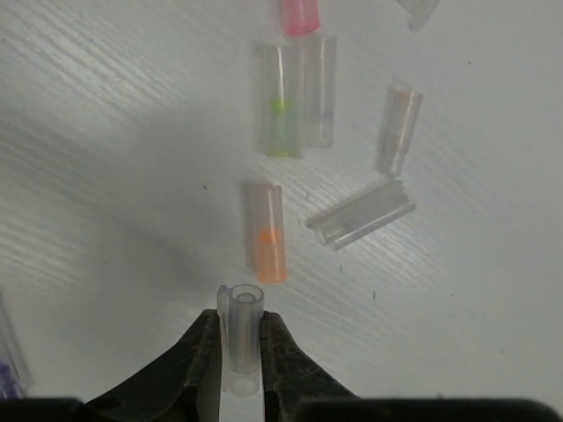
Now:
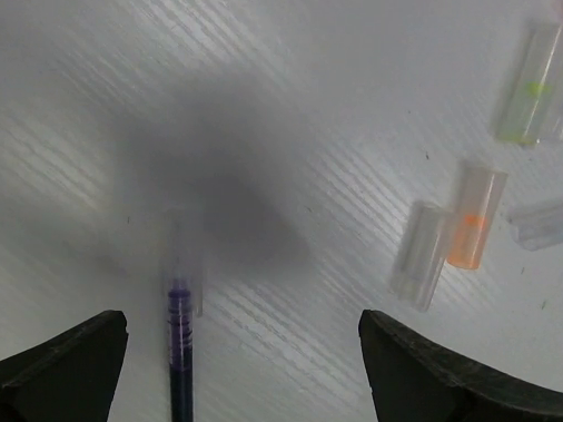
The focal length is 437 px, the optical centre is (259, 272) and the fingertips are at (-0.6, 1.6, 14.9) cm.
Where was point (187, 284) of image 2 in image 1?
[2, 360]
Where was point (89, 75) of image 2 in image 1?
out of view
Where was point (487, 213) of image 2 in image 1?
[276, 226]
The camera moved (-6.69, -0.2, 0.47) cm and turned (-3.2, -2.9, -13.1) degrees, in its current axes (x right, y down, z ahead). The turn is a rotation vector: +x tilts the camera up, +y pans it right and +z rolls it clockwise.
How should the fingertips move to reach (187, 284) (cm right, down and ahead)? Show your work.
Match in image 1: (2, 360)
Lens distortion: small
With the camera's turn undone = (2, 360) rotated by (3.2, 2.9, 13.1) degrees = (22, 277)
Parallax in x = 22 - 187 = -165 px
Pixels from centre = 22 - 259 = -237 px
Depth = (focal length × move right - pixels from centre × move ahead) / parallax = (437 × (-6.69) - (-237) × 0.47) / (-165) = (-2923.53 - (-111.39)) / (-165) = -2812.14 / (-165) = 17.0 cm
Right of the camera = (x - centre x) × depth / focal length = (187 - 259) × 17.0 / 437 = -2.8 cm
Down from the camera = (y - centre y) × depth / focal length = (284 - 272) × 17.0 / 437 = 0.5 cm
Offset = (right, down, depth) - fingertips = (-2.8, 0.5, 17.0) - (-0.6, 1.6, 14.9) = (-2.2, -1.1, 2.1) cm
Between the fingers? no
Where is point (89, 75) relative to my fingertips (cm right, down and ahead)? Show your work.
Match in image 1: out of view, so can't triangulate
Estimated depth ≈ 14.0 cm
Right of the camera = (x - centre x) × depth / focal length = (89 - 259) × 14.0 / 437 = -5.4 cm
Down from the camera = (y - centre y) × depth / focal length = (75 - 272) × 14.0 / 437 = -6.3 cm
Offset = (right, down, depth) - fingertips = (-5.4, -6.3, 14.0) - (-0.6, 1.6, 14.9) = (-4.8, -7.9, -0.9) cm
Between the fingers? no
